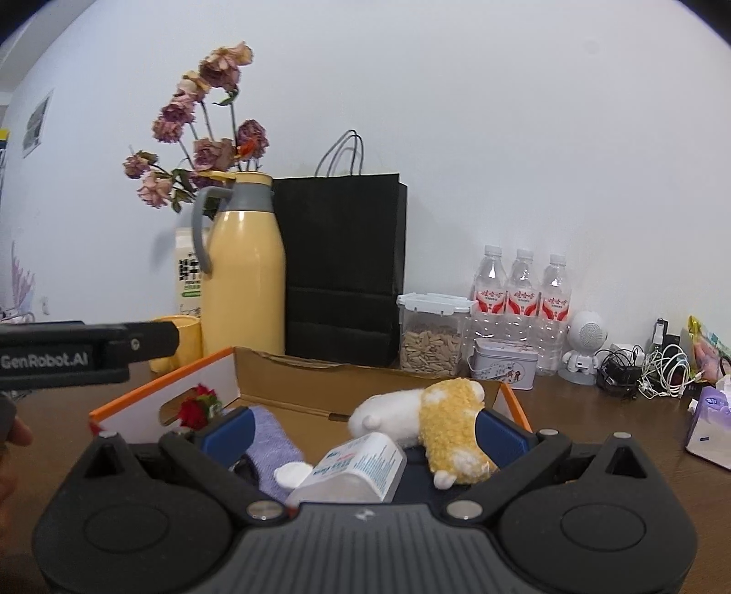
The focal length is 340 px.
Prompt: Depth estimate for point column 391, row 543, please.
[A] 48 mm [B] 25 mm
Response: A

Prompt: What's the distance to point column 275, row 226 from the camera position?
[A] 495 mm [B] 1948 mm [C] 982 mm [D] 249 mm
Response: A

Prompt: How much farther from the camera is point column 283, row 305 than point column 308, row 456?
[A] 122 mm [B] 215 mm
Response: B

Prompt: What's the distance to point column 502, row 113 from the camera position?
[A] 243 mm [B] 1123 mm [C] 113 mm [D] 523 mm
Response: D

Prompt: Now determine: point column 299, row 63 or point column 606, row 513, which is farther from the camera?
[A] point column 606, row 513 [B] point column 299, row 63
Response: B

